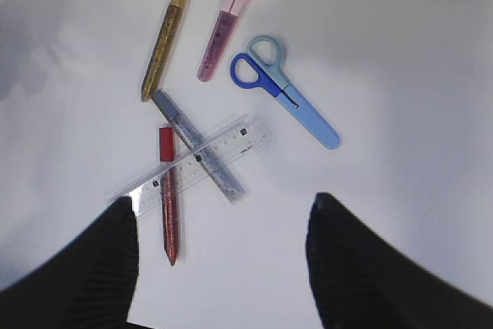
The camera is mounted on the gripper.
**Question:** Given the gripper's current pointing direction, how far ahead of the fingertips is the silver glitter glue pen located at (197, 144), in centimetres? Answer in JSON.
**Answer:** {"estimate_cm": 25.0}

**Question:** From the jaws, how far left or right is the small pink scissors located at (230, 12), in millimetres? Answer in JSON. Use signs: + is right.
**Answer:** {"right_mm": 16}

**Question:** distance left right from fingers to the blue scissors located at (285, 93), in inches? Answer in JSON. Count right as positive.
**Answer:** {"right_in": 2.5}

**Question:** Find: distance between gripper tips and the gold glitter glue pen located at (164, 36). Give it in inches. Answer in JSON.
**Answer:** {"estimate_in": 12.1}

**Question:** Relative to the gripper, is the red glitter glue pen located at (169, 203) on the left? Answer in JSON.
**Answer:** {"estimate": true}

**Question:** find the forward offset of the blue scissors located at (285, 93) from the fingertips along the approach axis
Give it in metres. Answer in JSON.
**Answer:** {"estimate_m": 0.250}

